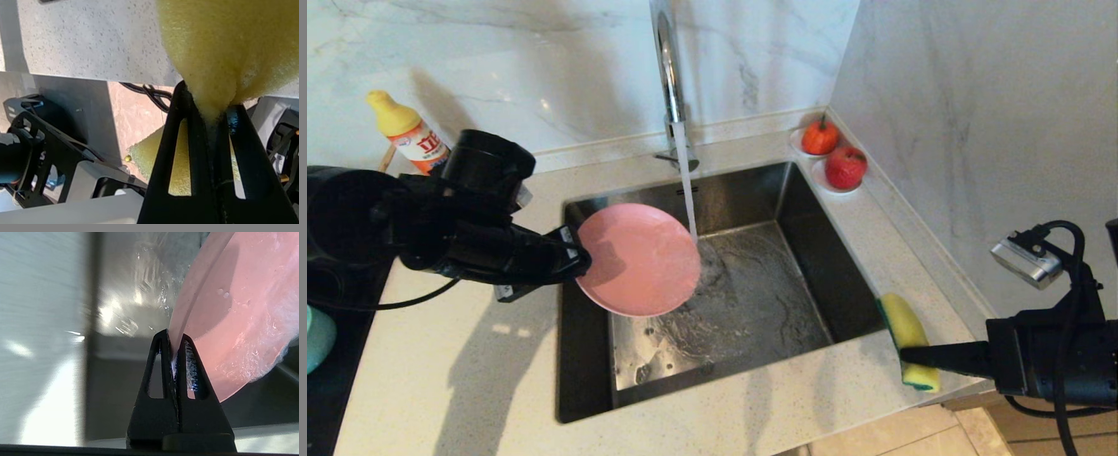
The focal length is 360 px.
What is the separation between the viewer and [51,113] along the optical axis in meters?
2.282

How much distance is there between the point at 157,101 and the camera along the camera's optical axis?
1678mm

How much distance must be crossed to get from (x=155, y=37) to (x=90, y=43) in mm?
110

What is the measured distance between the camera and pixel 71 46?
1.476 ft

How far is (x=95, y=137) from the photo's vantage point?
87.69 inches

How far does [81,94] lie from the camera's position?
2187mm

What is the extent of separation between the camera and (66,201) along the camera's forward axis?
0.565 m

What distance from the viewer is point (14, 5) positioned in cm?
53.5

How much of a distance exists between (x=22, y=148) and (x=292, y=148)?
2.392ft

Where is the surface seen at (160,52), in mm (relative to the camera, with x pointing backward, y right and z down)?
(-339, 11, -57)

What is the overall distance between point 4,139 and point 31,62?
6.00 inches

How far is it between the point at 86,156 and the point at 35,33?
7.81 inches

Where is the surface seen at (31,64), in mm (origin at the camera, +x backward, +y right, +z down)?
(-548, -178, -72)

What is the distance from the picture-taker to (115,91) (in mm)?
1913

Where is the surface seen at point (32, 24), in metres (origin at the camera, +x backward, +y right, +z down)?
(-0.510, -0.165, -0.124)

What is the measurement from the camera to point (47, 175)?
61.6 cm
